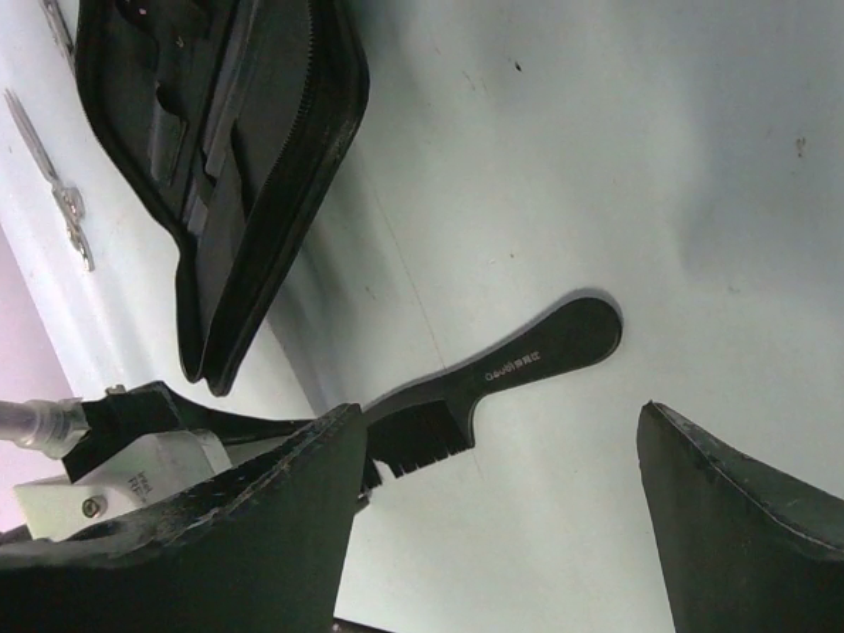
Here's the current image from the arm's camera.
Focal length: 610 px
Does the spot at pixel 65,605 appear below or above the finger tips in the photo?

Below.

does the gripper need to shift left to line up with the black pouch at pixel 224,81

Yep.

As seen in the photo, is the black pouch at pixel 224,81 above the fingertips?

Yep.

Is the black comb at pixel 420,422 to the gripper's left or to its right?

Left.

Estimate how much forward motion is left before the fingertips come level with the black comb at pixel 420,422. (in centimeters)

6.0 cm.

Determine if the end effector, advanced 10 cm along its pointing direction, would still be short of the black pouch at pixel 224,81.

Yep.

